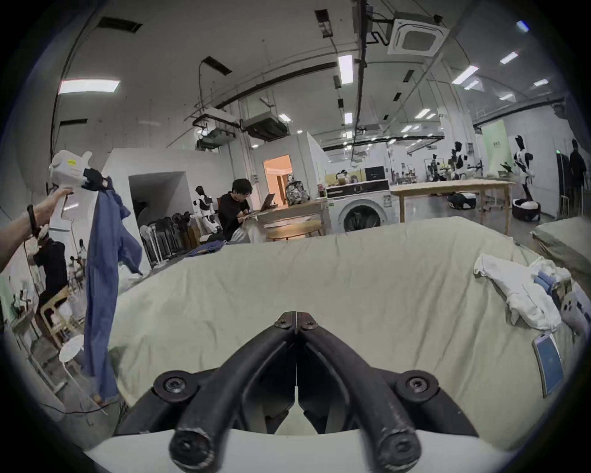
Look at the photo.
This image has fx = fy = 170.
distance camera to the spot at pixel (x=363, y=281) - 19.8 inches
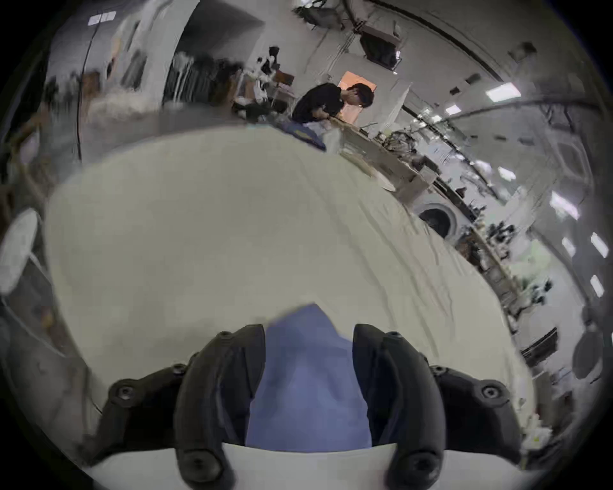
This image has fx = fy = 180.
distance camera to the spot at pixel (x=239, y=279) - 8.7 inches
